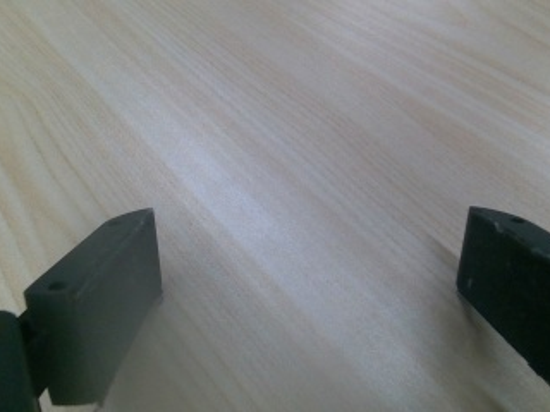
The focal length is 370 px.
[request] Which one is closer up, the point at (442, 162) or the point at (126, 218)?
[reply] The point at (126, 218).
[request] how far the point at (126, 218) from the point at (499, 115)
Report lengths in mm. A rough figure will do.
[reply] 125 millimetres.
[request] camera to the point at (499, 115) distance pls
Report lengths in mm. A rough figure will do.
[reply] 129 millimetres.
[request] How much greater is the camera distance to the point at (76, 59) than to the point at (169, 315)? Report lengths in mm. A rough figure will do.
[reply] 45 millimetres.
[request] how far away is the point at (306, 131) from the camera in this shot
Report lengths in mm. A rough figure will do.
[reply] 126 millimetres.
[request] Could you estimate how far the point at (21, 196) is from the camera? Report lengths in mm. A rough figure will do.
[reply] 114 millimetres.
